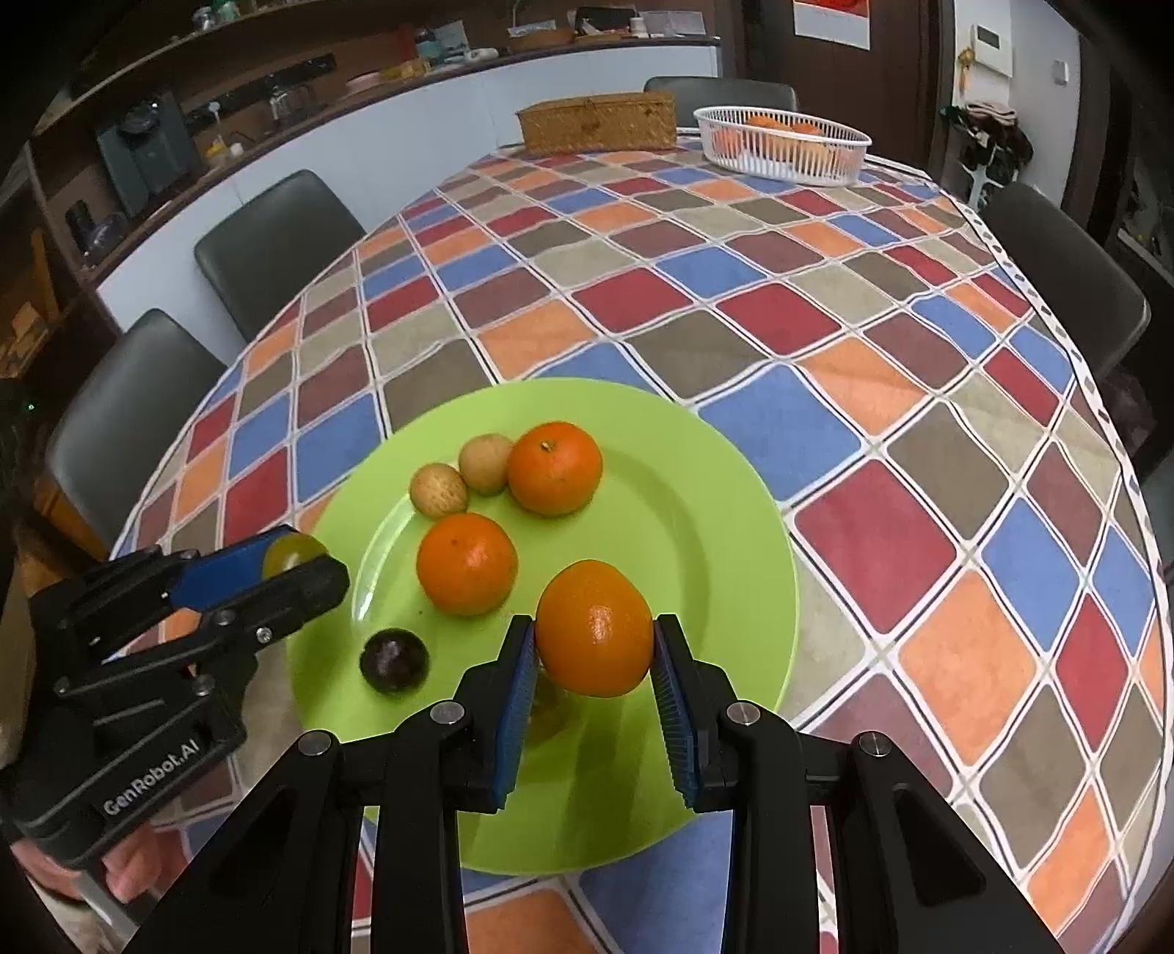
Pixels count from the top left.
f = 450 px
Q1. Left or right: which way does the green plate seen at (705, 514) travel to reach the green-yellow fruit seen at (290, 552) in this shot?
A1. left

Q2. Toward the white basket seen at (780, 144), does the green-yellow fruit seen at (290, 552) need to move up or down in the image?
A2. up

Q3. In which direction, left or right, would the dark fruit seen at (395, 659) need to slide to be horizontally centred in this wrist-camera image?
A3. right

Q4. Is the width of the orange seen at (595, 628) over 1.5 cm? Yes or no?
A4. yes

Q5. The wicker box seen at (596, 122) remains still. In the picture, must the dark fruit seen at (395, 659) travel down or up to get to it?
A5. up

Q6. To put the green-yellow fruit seen at (290, 552) where the wicker box seen at (596, 122) is, should it go right or left in the photo?
A6. right

